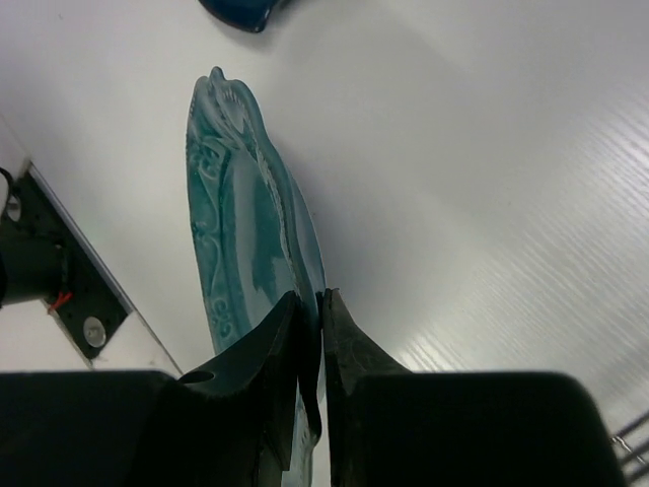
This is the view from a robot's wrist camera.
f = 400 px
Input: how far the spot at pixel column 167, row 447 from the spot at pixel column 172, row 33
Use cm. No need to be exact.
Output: 36 cm
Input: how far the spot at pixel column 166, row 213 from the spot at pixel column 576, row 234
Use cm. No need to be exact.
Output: 29 cm
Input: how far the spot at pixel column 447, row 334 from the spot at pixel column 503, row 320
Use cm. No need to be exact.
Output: 3 cm
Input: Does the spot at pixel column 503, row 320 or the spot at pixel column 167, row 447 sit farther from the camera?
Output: The spot at pixel column 503, row 320
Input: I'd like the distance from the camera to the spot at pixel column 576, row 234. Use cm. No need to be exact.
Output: 21 cm
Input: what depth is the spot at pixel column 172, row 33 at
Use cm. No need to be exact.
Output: 32 cm
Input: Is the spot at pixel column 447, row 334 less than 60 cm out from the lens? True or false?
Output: True
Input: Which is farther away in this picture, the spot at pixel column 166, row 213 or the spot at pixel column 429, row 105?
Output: The spot at pixel column 166, row 213
